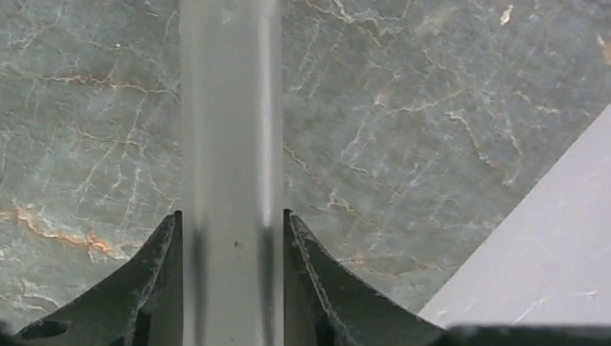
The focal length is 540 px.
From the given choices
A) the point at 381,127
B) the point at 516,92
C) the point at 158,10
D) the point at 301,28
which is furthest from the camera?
the point at 516,92

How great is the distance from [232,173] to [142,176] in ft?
0.333

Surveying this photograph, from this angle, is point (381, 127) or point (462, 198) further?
point (462, 198)

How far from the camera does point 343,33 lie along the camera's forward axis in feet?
0.785

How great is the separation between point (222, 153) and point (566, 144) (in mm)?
333

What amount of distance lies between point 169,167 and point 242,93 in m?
0.102

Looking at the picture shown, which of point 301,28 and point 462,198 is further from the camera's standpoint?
point 462,198

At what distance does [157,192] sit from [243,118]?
109 mm

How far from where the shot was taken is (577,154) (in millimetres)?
411

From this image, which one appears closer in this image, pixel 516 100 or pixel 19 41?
pixel 19 41

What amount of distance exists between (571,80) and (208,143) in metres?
0.301

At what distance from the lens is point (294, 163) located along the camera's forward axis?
0.262m

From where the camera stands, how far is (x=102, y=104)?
0.193 m

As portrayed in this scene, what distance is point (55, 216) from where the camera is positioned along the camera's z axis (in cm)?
20.4

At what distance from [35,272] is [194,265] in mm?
120

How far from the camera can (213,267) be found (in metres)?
0.127

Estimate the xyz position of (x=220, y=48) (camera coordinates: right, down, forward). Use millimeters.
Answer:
(-21, -31, 131)

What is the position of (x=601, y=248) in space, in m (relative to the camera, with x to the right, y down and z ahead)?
(0.200, 0.052, 0.395)

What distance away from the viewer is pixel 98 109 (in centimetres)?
19.3

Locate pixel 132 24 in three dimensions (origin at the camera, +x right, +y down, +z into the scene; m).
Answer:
(-0.061, -0.052, 0.184)

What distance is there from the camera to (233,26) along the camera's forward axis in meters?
0.132

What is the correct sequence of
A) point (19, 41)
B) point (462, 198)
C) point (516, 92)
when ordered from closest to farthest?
point (19, 41) < point (516, 92) < point (462, 198)

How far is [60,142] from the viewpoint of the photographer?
0.625 ft
